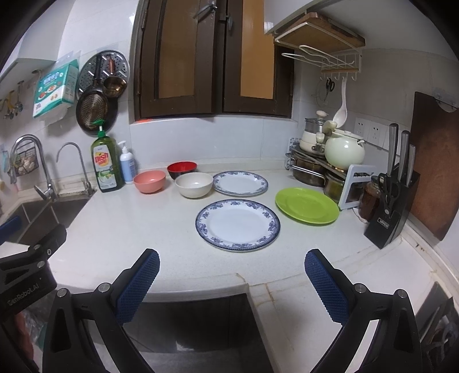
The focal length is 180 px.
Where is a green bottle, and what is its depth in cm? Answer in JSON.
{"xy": [107, 170], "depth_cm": 56.7}
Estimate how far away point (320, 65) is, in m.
0.555
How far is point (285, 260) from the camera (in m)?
0.358
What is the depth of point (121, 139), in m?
0.632
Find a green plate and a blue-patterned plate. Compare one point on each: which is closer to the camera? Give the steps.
Green plate: pixel (309, 206), depth ≈ 55.8 cm
Blue-patterned plate: pixel (230, 224), depth ≈ 46.3 cm
Comparison: 46.3 < 55.8
Answer: blue-patterned plate
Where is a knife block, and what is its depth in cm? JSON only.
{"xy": [383, 228], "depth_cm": 35.1}
